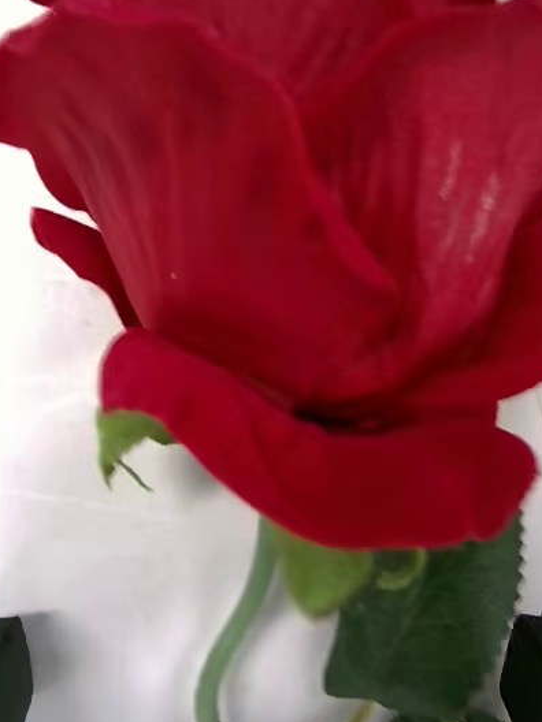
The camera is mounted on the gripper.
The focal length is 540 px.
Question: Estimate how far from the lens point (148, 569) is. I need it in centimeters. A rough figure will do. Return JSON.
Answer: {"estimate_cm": 11}

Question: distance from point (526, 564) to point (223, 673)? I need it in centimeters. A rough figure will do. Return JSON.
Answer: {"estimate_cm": 7}

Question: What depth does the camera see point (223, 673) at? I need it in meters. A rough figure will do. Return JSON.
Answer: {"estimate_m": 0.10}

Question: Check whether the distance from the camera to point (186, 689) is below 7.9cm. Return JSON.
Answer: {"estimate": false}

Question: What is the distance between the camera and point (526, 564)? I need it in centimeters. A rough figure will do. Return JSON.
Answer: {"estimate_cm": 11}

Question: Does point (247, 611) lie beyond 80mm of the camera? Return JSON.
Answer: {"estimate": true}

